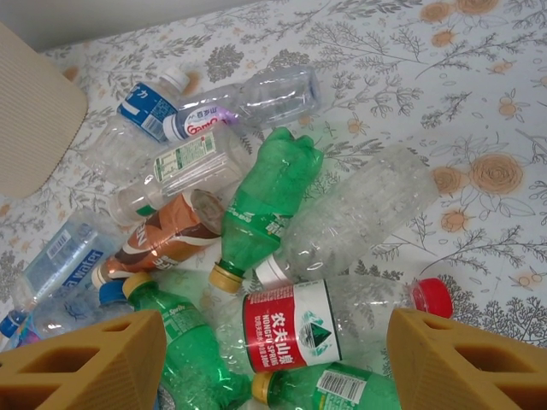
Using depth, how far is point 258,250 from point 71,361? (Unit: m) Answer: 0.230 m
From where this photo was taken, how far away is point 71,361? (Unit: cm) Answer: 7.2 cm
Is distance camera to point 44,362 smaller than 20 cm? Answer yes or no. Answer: yes
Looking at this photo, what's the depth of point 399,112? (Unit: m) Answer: 0.342 m
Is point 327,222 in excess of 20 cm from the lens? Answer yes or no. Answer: yes
